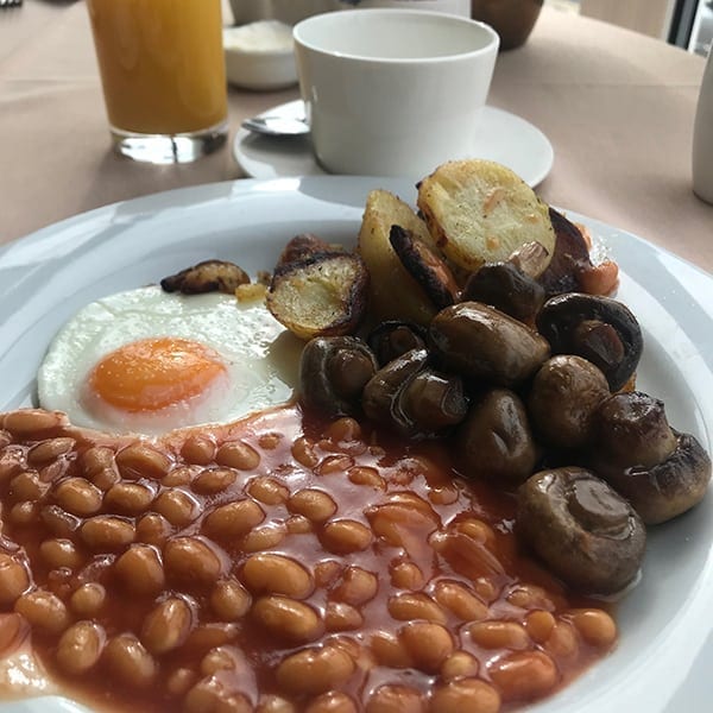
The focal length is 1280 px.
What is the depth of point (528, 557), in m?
0.391
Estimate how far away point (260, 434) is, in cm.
43.3
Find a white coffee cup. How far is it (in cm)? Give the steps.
Location: (393, 88)
Opposite edges: (303, 95), (491, 79)
Size in pixels = √((491 - 303)² + (95 - 79)²) = 189 px
Physical size ≈ 7.9 cm
Distance = focal length · physical size / size in pixels = 1280 · 7.9 / 189 = 53.5 cm
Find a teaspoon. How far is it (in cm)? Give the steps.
Location: (277, 126)
Opposite edges: (241, 124), (308, 127)
Size in pixels = √((308 - 241)² + (127 - 124)²) = 67 px
Physical size ≈ 3.0 cm
Distance = focal length · physical size / size in pixels = 1280 · 3.0 / 67 = 57.3 cm
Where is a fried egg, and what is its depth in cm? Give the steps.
Location: (168, 363)
Opposite edges: (39, 372), (298, 353)
Size in pixels = √((298 - 39)² + (372 - 353)²) = 260 px
Physical size ≈ 9.3 cm
Distance = focal length · physical size / size in pixels = 1280 · 9.3 / 260 = 45.8 cm
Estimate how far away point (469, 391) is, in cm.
42.0
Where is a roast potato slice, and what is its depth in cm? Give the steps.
Location: (483, 212)
Opposite edges: (418, 193), (554, 234)
Size in pixels = √((554 - 418)² + (234 - 193)²) = 142 px
Physical size ≈ 5.1 cm
Distance = focal length · physical size / size in pixels = 1280 · 5.1 / 142 = 46.0 cm
